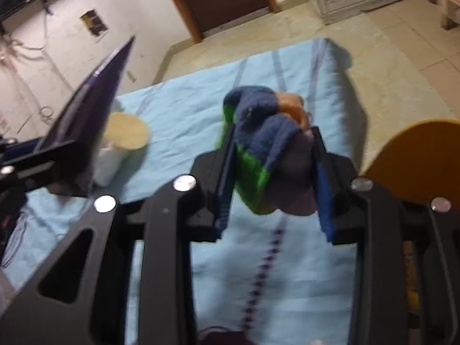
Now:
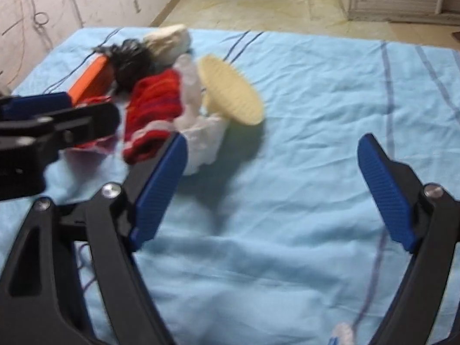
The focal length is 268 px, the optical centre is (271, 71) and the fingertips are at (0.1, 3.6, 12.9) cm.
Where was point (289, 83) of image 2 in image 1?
[169, 116]
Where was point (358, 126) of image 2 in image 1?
[201, 135]
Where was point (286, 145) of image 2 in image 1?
[156, 158]
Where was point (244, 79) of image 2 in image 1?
[143, 121]
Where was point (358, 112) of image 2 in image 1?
[203, 125]
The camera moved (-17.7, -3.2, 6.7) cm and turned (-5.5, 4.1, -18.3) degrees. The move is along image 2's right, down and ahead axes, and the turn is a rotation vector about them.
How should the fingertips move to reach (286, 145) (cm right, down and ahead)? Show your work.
Same point in image 1: (156, 158)
Lens distortion: too large to triangulate
Depth ≈ 19.2 cm
Right of the camera ≈ 1.1 cm
Down from the camera ≈ 5.5 cm
From the fingertips = (right, down, depth) - fingertips = (1.1, 5.5, 19.2) - (0.1, 3.6, 12.9) = (1.0, 1.9, 6.3) cm
Between the fingers? no
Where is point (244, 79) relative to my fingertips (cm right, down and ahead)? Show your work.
Same point in image 1: (143, 121)
Lens distortion: too large to triangulate
Depth ≈ 24.0 cm
Right of the camera = (x - centre x) * depth / focal length = (244 - 271) * 24.0 / 268 = -2.4 cm
Down from the camera = (y - centre y) * depth / focal length = (79 - 71) * 24.0 / 268 = 0.7 cm
From the fingertips = (right, down, depth) - fingertips = (-2.4, 0.7, 24.0) - (0.1, 3.6, 12.9) = (-2.5, -2.9, 11.1) cm
Between the fingers? no
